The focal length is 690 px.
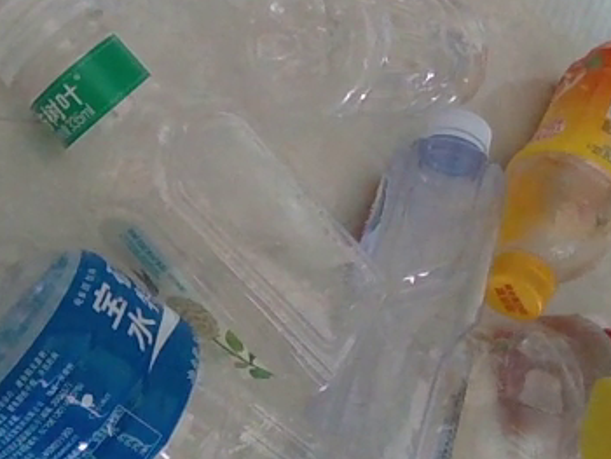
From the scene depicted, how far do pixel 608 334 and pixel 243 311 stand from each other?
0.622 ft

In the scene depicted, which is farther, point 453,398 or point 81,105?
point 453,398

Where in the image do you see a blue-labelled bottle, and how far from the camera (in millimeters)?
(60, 374), 171 millimeters

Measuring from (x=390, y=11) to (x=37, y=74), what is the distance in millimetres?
134

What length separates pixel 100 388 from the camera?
17.6cm

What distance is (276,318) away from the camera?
0.739 ft

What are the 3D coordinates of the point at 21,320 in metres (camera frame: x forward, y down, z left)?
(0.180, 0.025, 0.076)

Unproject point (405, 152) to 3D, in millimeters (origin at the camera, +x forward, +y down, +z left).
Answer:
(327, -37, -46)

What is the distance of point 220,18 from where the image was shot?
30.2 centimetres

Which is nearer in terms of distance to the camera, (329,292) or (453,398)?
(329,292)

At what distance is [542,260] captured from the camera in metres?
0.341

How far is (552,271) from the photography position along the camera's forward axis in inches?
13.50

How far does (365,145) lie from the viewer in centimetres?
34.4

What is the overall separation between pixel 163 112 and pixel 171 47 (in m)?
0.073

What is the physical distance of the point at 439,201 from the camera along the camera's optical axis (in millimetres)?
315

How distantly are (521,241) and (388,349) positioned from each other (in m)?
0.119

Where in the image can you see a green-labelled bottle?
(77, 86)

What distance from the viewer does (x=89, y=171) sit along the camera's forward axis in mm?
250

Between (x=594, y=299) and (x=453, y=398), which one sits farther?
(x=594, y=299)
